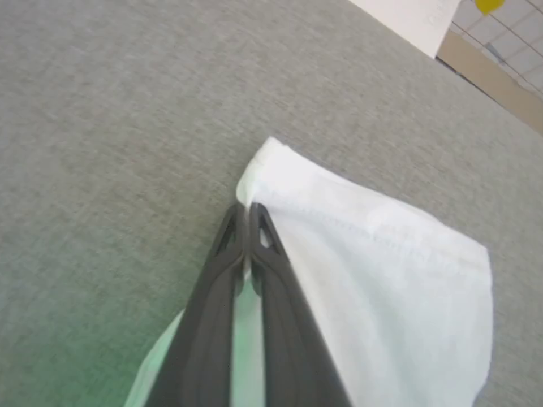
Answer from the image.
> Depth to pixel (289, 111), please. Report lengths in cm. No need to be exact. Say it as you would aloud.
Thirteen centimetres
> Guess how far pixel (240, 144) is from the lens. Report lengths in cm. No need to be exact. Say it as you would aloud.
Twelve centimetres
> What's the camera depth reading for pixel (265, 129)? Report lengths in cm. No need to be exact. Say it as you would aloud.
Thirteen centimetres
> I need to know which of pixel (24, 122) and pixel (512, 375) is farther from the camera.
Pixel (512, 375)
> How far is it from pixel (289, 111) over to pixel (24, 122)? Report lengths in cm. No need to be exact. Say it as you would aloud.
Twelve centimetres
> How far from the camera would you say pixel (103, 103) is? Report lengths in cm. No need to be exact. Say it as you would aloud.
Twelve centimetres
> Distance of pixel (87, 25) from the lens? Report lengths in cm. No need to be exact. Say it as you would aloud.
Twelve centimetres
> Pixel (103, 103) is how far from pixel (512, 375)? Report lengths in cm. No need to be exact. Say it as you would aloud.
Twenty-two centimetres
